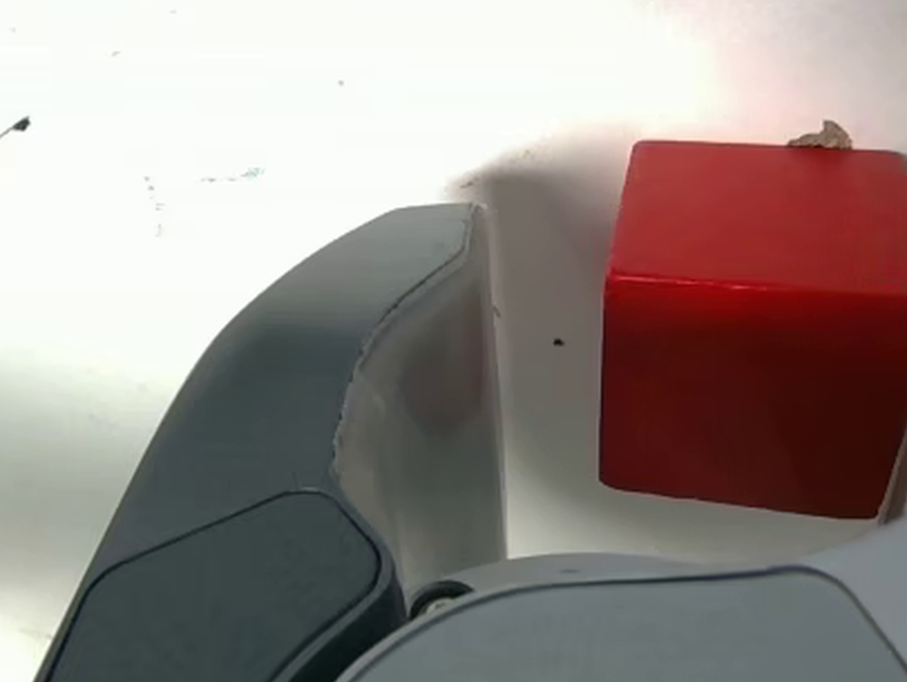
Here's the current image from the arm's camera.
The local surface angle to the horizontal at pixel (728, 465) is 7 degrees.
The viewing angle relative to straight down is 42 degrees.
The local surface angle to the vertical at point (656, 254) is 1 degree.
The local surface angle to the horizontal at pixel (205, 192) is 0 degrees.
